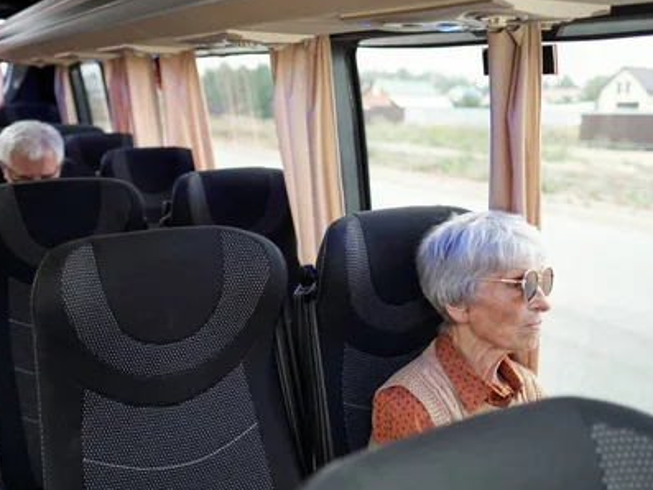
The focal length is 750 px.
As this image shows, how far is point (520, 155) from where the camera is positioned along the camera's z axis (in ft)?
8.27

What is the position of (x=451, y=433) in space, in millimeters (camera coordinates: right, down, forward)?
(122, 184, 734)

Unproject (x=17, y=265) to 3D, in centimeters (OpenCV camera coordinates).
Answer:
(-96, 6, 231)

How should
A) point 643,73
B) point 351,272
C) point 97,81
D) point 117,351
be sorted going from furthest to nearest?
point 97,81
point 643,73
point 351,272
point 117,351

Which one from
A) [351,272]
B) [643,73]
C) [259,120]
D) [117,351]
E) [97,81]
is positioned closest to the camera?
[117,351]

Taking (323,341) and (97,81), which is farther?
(97,81)

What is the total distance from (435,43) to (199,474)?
220 centimetres

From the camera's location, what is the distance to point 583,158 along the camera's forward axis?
2.57 meters

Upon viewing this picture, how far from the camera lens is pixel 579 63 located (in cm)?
253

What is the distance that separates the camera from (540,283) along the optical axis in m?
1.84

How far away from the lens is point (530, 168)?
8.40ft

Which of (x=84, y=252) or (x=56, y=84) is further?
(x=56, y=84)

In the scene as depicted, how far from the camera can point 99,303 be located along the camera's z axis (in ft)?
5.14

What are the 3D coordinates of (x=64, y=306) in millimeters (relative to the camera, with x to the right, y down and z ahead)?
(-533, 126, 1522)

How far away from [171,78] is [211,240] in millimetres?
3882

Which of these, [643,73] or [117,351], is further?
[643,73]

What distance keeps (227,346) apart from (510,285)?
68cm

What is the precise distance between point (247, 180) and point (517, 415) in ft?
10.0

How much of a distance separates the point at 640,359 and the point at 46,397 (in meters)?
1.87

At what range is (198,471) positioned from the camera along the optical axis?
165 cm

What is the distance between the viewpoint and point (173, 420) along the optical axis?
164 centimetres

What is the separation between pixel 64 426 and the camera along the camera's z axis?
1.53 m

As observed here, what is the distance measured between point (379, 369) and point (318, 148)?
1885mm
